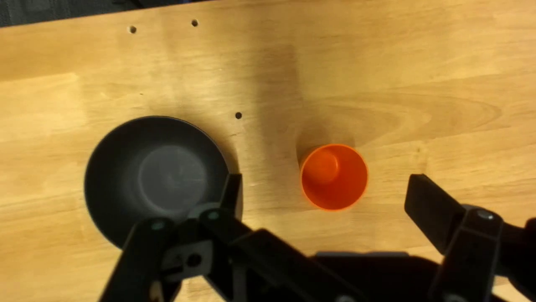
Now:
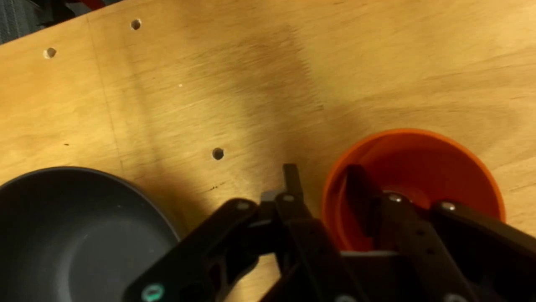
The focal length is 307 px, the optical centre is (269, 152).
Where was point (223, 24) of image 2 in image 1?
[252, 35]
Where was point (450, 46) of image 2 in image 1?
[376, 77]
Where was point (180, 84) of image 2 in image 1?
[220, 69]
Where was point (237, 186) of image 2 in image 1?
[247, 135]
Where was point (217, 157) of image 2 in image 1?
[238, 117]
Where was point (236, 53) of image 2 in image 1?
[257, 56]
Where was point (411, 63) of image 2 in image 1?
[354, 82]
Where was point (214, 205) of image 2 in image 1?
[232, 145]
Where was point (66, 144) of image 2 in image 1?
[141, 94]
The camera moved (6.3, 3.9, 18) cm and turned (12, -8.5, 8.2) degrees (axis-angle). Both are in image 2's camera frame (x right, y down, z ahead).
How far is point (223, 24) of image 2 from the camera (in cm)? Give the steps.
Match in image 1: (252, 35)
Lens distortion: small
Corrected for the turn = (252, 35) rotated by (-12, 8.5, -8.2) degrees = (286, 104)
Shift in y = 104 − 24 = 80 px
Pixels from centre = 104 − 152 = -48 px
Depth = (focal length × move down − pixels from centre × move ahead) / shift = (307 × 3.9 − (-48) × 18) / 80 = (1197.3 − (-864)) / 80 = 2061.3 / 80 = 25.8 cm
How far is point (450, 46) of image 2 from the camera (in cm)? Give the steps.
Match in image 1: (376, 77)
Lens distortion: small
Corrected for the turn = (376, 77) rotated by (-12, 8.5, -8.2) degrees = (418, 122)
Shift in y = 122 − 46 = 76 px
Pixels from centre = 122 − 152 = -30 px
Depth = (focal length × move down − pixels from centre × move ahead) / shift = (307 × 3.9 − (-30) × 18) / 76 = (1197.3 − (-540)) / 76 = 1737.3 / 76 = 22.9 cm
